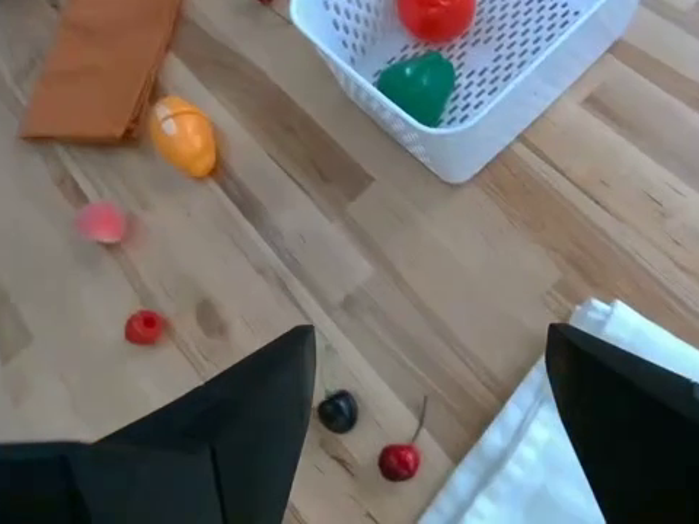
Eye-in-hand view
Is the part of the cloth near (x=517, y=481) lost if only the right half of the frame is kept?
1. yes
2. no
2. no
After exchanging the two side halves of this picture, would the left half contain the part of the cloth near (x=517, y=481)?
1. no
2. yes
2. yes
